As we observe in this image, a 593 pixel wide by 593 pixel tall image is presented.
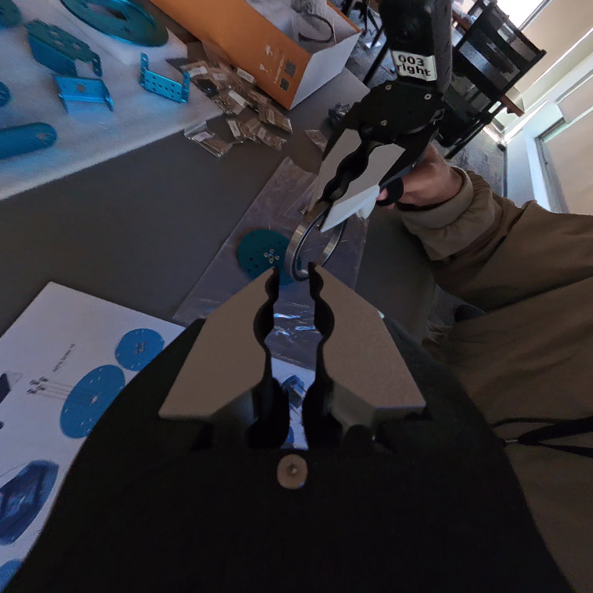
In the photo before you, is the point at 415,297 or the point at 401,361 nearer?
the point at 401,361

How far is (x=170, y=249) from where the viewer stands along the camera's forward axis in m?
0.27

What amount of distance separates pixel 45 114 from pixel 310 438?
0.42 metres

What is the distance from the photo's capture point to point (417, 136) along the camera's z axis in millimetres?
227

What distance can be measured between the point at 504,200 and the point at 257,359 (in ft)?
1.75

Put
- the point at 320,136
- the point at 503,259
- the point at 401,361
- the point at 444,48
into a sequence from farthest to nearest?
the point at 320,136, the point at 503,259, the point at 444,48, the point at 401,361

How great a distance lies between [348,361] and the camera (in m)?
0.08

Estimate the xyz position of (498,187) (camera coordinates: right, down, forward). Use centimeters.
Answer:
(258.8, -140.2, 328.6)

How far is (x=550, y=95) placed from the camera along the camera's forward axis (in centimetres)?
395.5

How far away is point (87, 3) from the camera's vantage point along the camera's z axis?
0.33 m

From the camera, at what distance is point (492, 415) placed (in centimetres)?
36.4

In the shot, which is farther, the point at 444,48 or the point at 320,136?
the point at 320,136

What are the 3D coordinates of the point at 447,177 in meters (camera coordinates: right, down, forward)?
(0.174, -0.137, 0.294)

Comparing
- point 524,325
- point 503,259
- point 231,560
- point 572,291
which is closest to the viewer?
point 231,560

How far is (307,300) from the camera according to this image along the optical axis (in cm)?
31.3

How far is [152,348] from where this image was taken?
0.22 meters

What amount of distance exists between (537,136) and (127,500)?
230.78 inches

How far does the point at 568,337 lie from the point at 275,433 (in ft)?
1.30

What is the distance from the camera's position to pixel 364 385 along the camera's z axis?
0.07m

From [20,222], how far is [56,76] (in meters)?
0.16

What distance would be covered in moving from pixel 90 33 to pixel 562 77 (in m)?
6.62

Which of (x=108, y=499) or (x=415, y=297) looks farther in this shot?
(x=415, y=297)

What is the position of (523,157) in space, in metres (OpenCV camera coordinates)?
(3.162, -1.935, 3.553)
